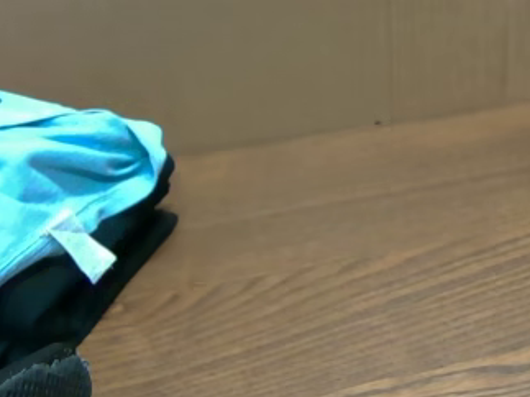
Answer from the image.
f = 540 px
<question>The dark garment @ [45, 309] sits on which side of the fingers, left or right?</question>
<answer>Relative to the gripper, the dark garment @ [45, 309] is on the left.</answer>
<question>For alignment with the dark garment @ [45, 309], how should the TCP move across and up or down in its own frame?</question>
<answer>In gripper coordinates, pointing the fingers straight at the dark garment @ [45, 309] calls for a shift of 18.0 cm left and 13.8 cm down.</answer>
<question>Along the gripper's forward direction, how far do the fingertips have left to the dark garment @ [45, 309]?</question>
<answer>Along the gripper's pointing direction, the dark garment @ [45, 309] lies ahead of the fingertips by 18.5 cm.</answer>
